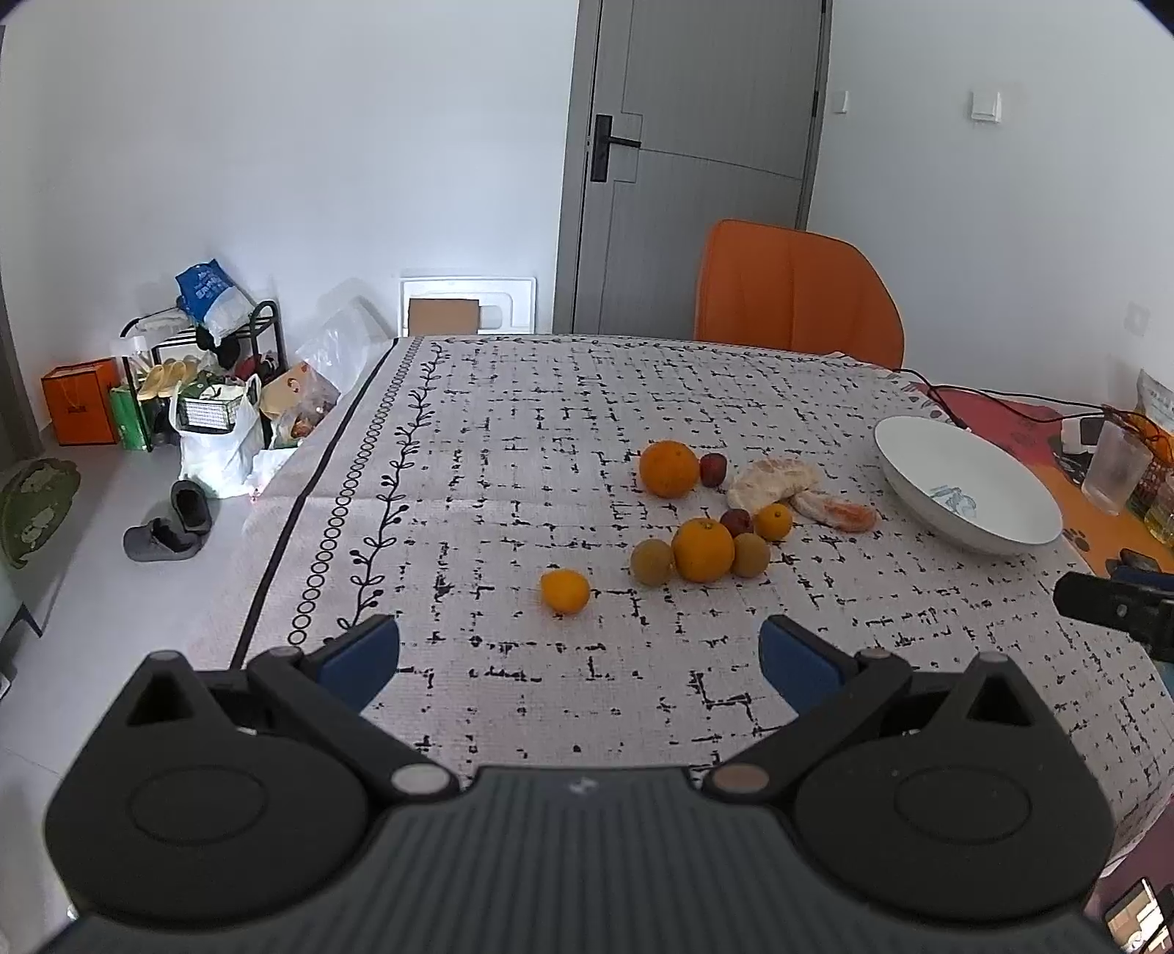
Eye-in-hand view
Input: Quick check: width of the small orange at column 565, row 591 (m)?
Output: 0.026 m.
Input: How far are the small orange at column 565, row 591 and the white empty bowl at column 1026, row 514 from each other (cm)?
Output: 43.5 cm.
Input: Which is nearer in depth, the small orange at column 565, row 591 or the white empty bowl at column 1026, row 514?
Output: The small orange.
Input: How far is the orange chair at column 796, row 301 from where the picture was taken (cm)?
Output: 95.2 cm.
